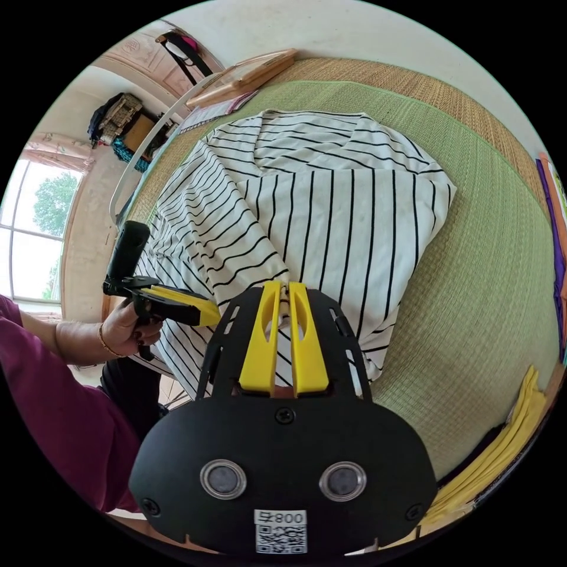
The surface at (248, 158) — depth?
The camera is 25.5 cm from the surface at (248, 158).

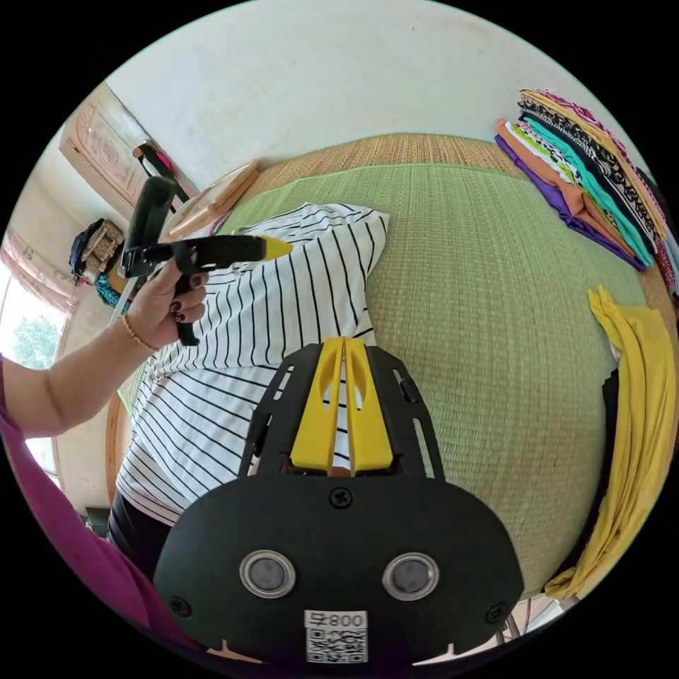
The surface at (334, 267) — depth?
The camera is 27.6 cm from the surface at (334, 267).

